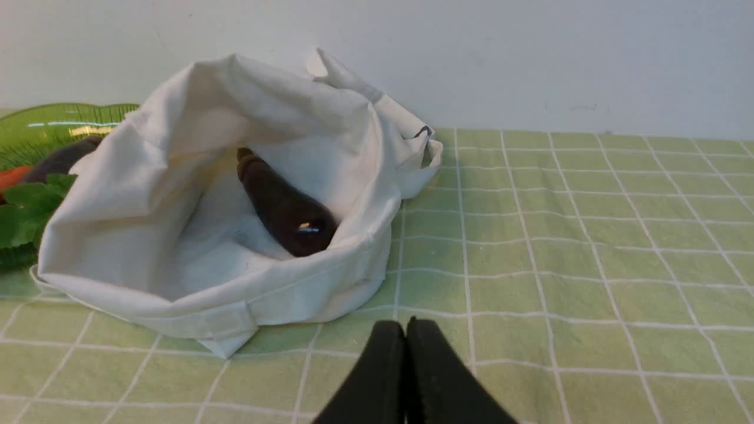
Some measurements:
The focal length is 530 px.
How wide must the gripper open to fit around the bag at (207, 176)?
18.5 centimetres
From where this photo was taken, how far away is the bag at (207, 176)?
41.5 centimetres
